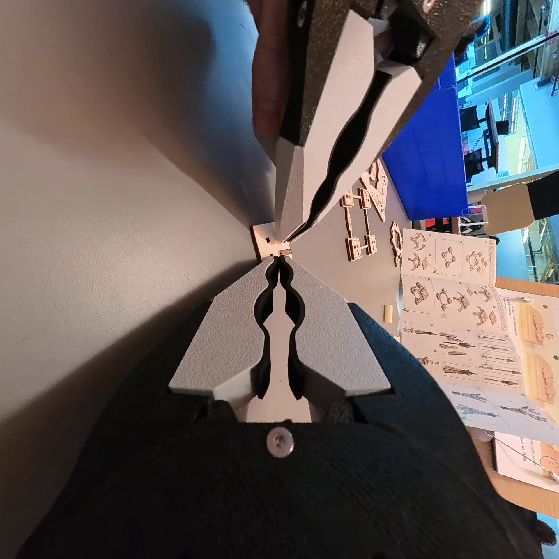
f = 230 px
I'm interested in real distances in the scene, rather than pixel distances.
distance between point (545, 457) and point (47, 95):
22.7 inches.
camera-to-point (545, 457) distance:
12.3 inches.
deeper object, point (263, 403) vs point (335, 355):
Point (263, 403).
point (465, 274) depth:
16.5 inches.
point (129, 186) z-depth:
3.7 inches.
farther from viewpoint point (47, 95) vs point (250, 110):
Point (250, 110).
